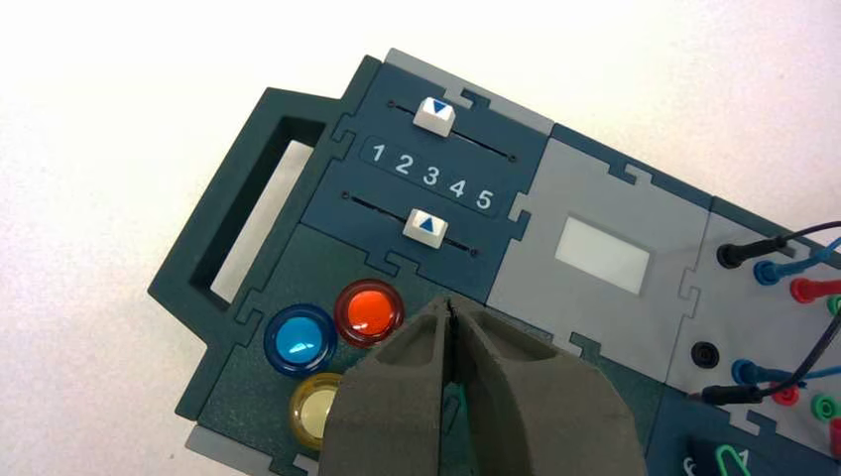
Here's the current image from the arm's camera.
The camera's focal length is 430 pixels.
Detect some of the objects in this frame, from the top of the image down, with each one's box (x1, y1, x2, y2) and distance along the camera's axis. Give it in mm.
black probe plug: [717, 236, 787, 269], 224 mm
blue cable plug: [754, 238, 841, 286], 225 mm
red cable plug: [790, 278, 841, 303], 225 mm
red push button: [333, 280, 404, 348], 193 mm
blue push button: [264, 304, 337, 376], 187 mm
black socket: [691, 341, 719, 369], 215 mm
blue cable plug: [731, 359, 841, 388], 213 mm
black probe plug: [689, 386, 763, 406], 189 mm

